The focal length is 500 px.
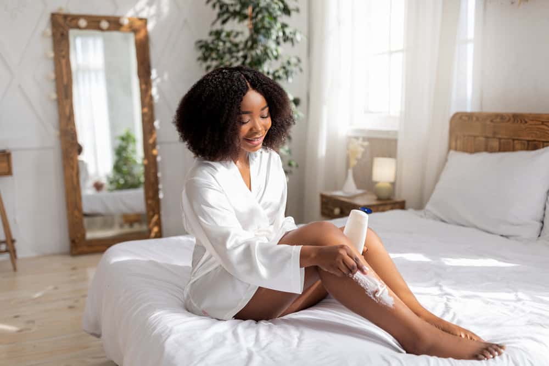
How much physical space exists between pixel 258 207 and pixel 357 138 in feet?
7.88

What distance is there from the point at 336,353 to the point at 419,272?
0.77 metres

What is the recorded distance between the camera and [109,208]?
12.9ft

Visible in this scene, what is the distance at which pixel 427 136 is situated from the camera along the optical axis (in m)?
3.08

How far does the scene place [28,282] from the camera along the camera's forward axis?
3.17 metres

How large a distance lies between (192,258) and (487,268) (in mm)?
1097

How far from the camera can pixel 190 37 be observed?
4016 millimetres

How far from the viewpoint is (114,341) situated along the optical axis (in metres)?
1.69

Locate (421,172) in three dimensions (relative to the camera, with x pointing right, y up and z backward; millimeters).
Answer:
(915, 68, -3133)

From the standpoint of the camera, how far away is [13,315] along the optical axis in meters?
2.61

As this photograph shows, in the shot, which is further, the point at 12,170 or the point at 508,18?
the point at 12,170

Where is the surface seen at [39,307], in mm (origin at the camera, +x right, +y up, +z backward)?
(-1279, -676, -2742)

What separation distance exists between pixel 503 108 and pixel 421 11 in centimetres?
78

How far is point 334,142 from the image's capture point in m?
4.00

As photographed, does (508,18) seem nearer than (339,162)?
Yes

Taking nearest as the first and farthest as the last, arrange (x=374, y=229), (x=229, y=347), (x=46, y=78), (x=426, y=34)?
(x=229, y=347), (x=374, y=229), (x=426, y=34), (x=46, y=78)

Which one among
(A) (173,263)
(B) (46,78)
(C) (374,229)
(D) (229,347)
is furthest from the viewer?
(B) (46,78)

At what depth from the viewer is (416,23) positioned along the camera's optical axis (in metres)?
3.09

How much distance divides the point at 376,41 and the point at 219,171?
8.38 ft

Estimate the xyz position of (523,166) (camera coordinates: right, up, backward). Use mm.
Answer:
(1173, 78, -2369)

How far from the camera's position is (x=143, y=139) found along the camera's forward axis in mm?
3941

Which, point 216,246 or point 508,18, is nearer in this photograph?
point 216,246

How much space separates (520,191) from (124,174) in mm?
2808
